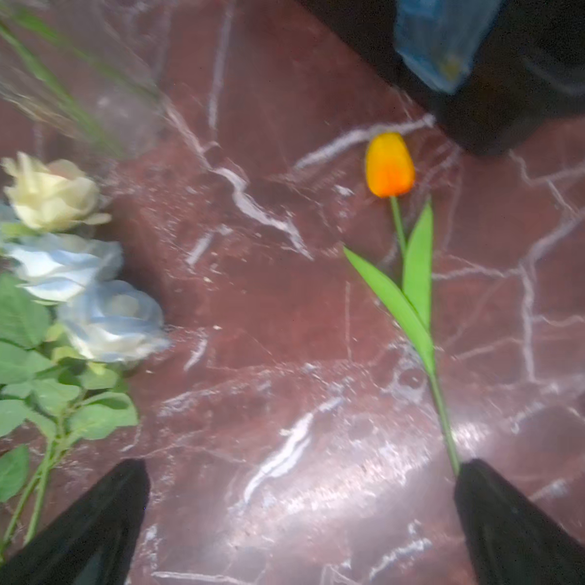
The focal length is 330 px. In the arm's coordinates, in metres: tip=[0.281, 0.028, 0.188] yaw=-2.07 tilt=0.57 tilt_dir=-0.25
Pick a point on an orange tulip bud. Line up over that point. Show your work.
Orange tulip bud: at (390, 167)
Where the gripper would land: (335, 373)
Error right in the picture ≈ 0.044 m
Error up in the picture ≈ 0.146 m
Picture right, in the arm's axes = (cos(yaw), sin(yaw)) = (cos(-2.07), sin(-2.07)) = (-0.479, -0.878)
Picture up, in the arm's axes = (-sin(yaw), cos(yaw)) = (0.878, -0.479)
Move = error right · picture right + error up · picture up = 0.044 · (-0.479, -0.878) + 0.146 · (0.878, -0.479) = (0.107, -0.109) m
Target = tip + move = (0.281, 0.028) + (0.107, -0.109) = (0.388, -0.081) m
Length of the move = √(0.107² + (-0.109)²) = 0.153 m
Lined up to begin with (within 0.02 m)? 0.153 ≥ 0.02, so no
